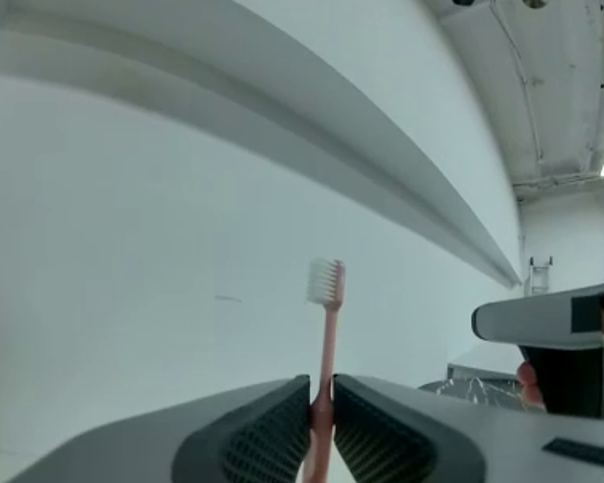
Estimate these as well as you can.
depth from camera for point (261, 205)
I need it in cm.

45.9 centimeters

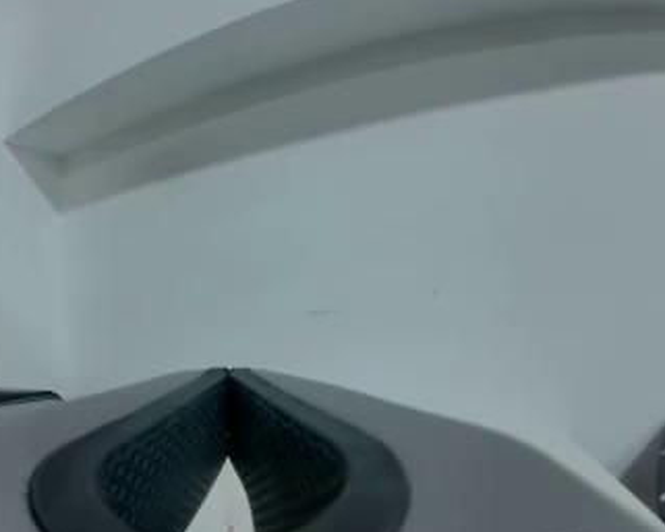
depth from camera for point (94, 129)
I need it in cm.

47.5 centimeters

